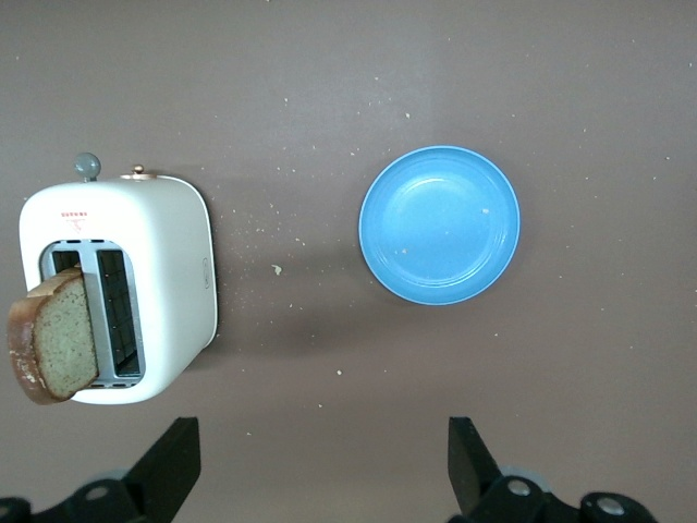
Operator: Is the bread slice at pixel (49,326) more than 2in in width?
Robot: yep
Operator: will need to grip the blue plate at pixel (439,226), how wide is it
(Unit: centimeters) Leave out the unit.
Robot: 19.7
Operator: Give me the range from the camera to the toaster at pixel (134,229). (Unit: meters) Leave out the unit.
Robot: 0.383
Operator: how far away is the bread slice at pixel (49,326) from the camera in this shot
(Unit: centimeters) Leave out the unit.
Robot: 35.1
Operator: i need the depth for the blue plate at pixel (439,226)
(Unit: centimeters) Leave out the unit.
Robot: 53.8
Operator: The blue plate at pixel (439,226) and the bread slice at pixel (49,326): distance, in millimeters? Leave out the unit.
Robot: 423
